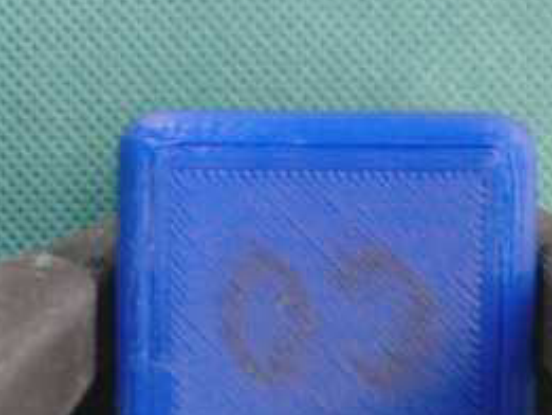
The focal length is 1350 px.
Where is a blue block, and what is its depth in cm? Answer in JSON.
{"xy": [324, 310], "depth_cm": 12.7}
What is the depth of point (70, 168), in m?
0.162
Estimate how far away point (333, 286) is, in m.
0.127
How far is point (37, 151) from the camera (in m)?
0.162
